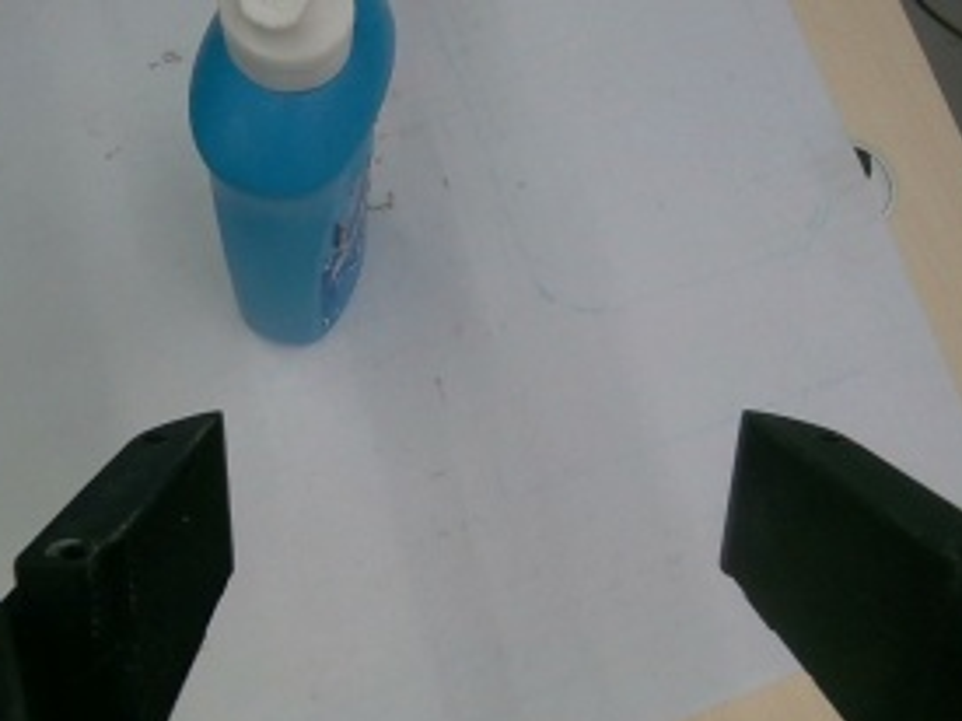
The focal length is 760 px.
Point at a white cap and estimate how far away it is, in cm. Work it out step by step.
Location: (288, 36)
Edge pixels: (229, 45), (348, 45)
Size in pixels = 348 - 229 = 119 px
True size ≈ 2.9 cm
Distance = focal length · true size / size in pixels = 760 · 2.9 / 119 = 18.5 cm
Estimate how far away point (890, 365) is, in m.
0.400
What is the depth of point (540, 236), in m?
0.387
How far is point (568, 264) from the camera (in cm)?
38.7
